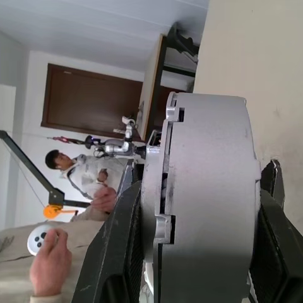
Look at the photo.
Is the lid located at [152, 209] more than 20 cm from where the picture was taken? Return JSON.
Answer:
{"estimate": false}
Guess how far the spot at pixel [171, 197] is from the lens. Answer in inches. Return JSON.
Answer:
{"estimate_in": 2.7}
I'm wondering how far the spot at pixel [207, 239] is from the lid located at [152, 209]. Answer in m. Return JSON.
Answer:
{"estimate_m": 0.018}
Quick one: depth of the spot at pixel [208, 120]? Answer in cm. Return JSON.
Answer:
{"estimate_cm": 8.2}
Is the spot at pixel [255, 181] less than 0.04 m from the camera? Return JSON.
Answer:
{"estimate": false}
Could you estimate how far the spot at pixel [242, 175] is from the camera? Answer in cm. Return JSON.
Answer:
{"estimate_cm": 7.0}
